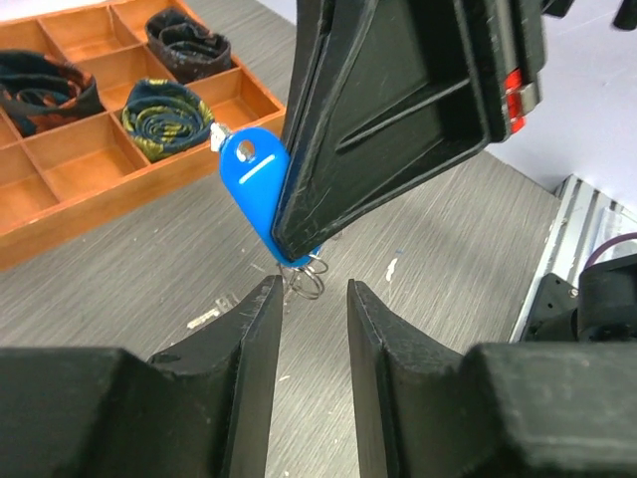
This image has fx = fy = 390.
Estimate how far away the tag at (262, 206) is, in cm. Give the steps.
Actual span ≈ 4.0 cm
Opposite edges: (246, 127), (273, 255)
Span in pixels = √((273 − 246)² + (255 − 127)²) = 131 px
Distance = focal length × actual span / span in pixels = 390 × 4.0 / 131 = 11.9 cm
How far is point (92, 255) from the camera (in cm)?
37.5
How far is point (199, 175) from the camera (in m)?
0.442
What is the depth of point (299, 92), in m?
0.125
